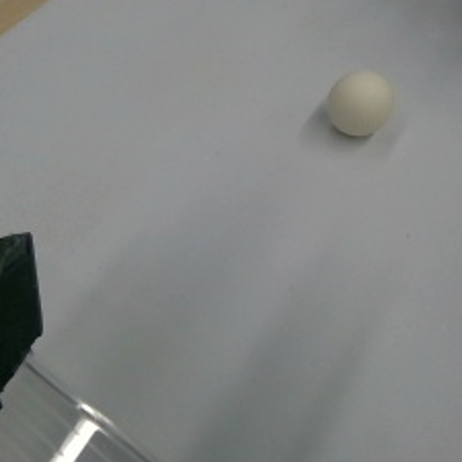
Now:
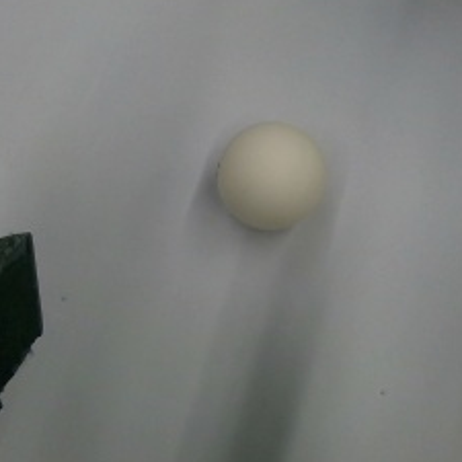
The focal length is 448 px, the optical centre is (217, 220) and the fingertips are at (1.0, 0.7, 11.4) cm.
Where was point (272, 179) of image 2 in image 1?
[361, 96]
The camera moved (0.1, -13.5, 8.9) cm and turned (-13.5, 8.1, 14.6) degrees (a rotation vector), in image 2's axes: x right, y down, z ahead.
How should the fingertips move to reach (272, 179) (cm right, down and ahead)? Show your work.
Match in image 1: (361, 96)
Lens distortion: small
Without the rotation = (361, 96) rotated by (13.5, -8.1, -14.6) degrees = (254, -49)
Disparity in y = -49 - 179 = -228 px
Pixels from centre = -49 - 220 = -269 px
Depth = (focal length * move down - pixels from centre * move ahead) / disparity = (448 * (-13.5) - (-269) * 8.9) / (-228) = (-6048 - (-2394.1)) / (-228) = -3653.9 / (-228) = 16.0 cm
Right of the camera = (x - centre x) * depth / focal length = (272 - 217) * 16.0 / 448 = 2.0 cm
Down from the camera = (y - centre y) * depth / focal length = (179 - 220) * 16.0 / 448 = -1.5 cm
Offset = (right, down, depth) - fingertips = (2.0, -1.5, 16.0) - (1.0, 0.7, 11.4) = (1.0, -2.2, 4.6) cm
Would the fingertips close on that exact spot? no
